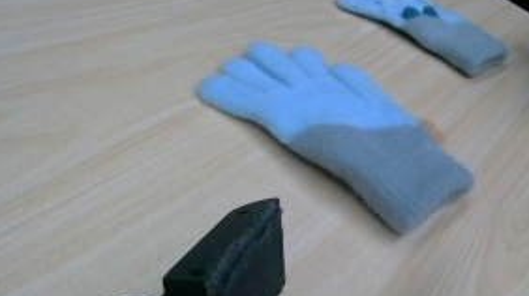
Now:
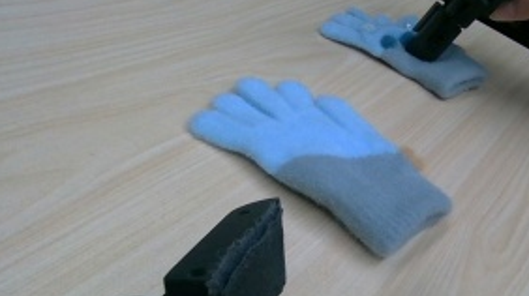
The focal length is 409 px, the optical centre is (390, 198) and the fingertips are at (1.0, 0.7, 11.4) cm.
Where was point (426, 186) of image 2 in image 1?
[447, 160]
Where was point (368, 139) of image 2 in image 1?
[386, 110]
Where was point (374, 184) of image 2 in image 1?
[393, 157]
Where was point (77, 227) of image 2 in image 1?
[80, 193]
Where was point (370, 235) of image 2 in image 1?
[389, 209]
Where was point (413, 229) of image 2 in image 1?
[434, 205]
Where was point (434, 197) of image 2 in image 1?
[456, 172]
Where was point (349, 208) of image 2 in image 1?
[368, 181]
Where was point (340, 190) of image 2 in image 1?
[358, 161]
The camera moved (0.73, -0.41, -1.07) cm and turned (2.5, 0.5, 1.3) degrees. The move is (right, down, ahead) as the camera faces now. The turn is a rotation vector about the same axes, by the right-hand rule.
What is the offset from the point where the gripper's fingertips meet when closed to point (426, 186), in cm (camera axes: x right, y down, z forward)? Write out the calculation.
Same point in image 1: (447, 160)
Lens distortion: small
Without the rotation = (447, 160) rotated by (-2.5, -0.5, -1.3) degrees = (443, 177)
Shift in x = 443 - 426 = 17 px
Pixels from centre = 443 - 390 = 53 px
Depth = (focal length × move right - pixels from centre × move ahead) / shift = (409 × 0.73 - 53 × (-1.07)) / 17 = (298.57 - (-56.71)) / 17 = 355.28 / 17 = 20.9 cm
Right of the camera = (x - centre x) × depth / focal length = (426 - 390) × 20.9 / 409 = 1.8 cm
Down from the camera = (y - centre y) × depth / focal length = (186 - 198) × 20.9 / 409 = -0.6 cm
Offset = (right, down, depth) - fingertips = (1.8, -0.6, 20.9) - (1.0, 0.7, 11.4) = (0.8, -1.3, 9.5) cm
Between the fingers? no
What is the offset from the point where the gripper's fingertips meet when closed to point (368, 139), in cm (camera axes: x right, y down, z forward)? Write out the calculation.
Same point in image 1: (386, 110)
Lens distortion: small
Without the rotation = (386, 110) rotated by (-2.5, -0.5, -1.3) degrees = (381, 129)
Shift in x = 381 - 368 = 13 px
Pixels from centre = 381 - 390 = -9 px
Depth = (focal length × move right - pixels from centre × move ahead) / shift = (409 × 0.73 - (-9) × (-1.07)) / 13 = (298.57 - 9.63) / 13 = 288.94 / 13 = 22.2 cm
Right of the camera = (x - centre x) × depth / focal length = (368 - 390) × 22.2 / 409 = -1.2 cm
Down from the camera = (y - centre y) × depth / focal length = (139 - 198) × 22.2 / 409 = -3.2 cm
Offset = (right, down, depth) - fingertips = (-1.2, -3.2, 22.2) - (1.0, 0.7, 11.4) = (-2.2, -3.9, 10.8) cm
Between the fingers? no
